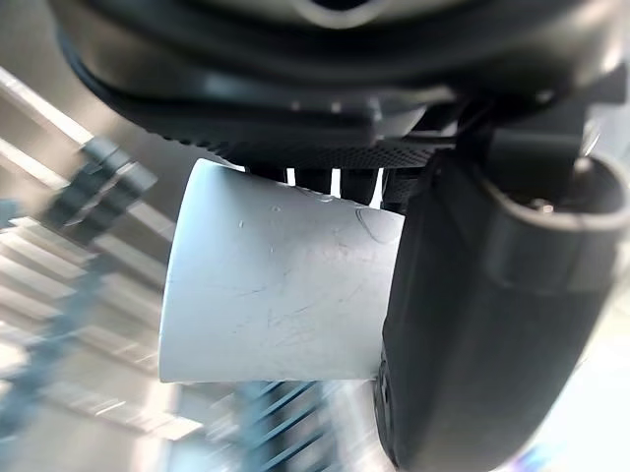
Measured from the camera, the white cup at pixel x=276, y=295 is 88 millimeters away.
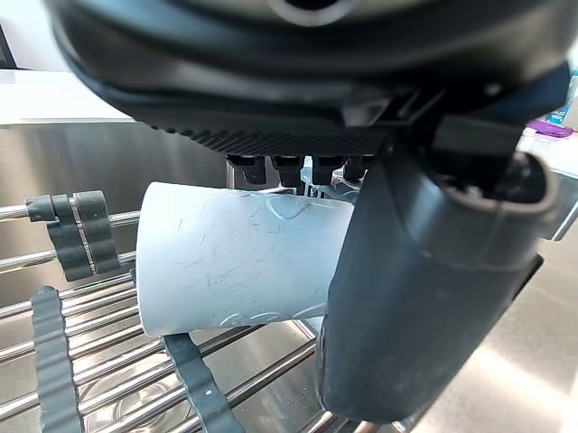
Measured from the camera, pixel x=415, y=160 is 51 millimeters away.
